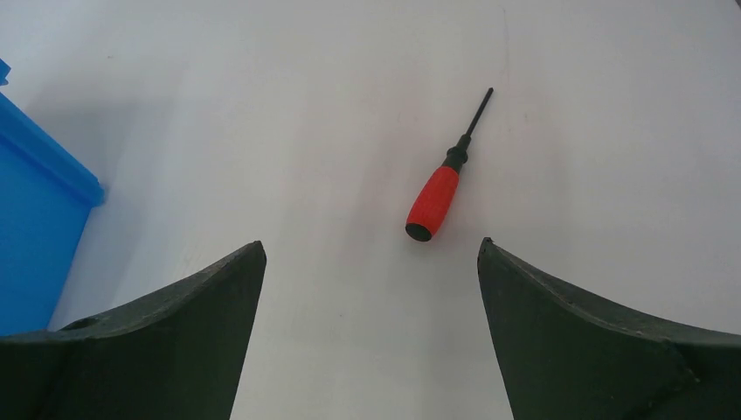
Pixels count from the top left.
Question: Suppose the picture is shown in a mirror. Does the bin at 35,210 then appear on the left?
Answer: no

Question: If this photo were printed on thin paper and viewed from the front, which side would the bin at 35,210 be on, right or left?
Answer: left

